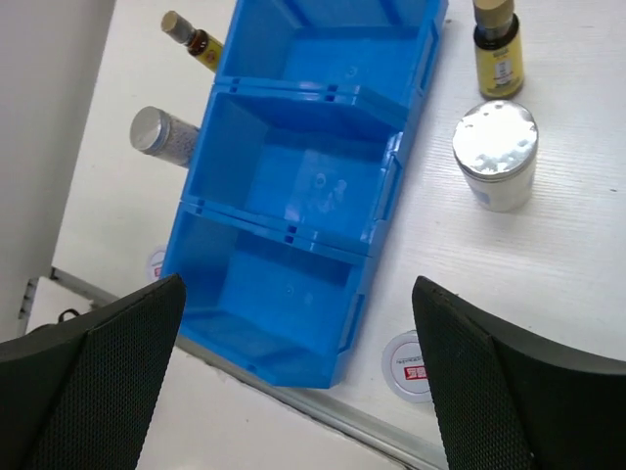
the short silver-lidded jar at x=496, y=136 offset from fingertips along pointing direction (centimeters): 15.3
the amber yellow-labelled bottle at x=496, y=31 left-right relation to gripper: right
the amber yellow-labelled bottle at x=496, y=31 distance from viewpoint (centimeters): 31.5
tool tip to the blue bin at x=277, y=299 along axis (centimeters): 18.8
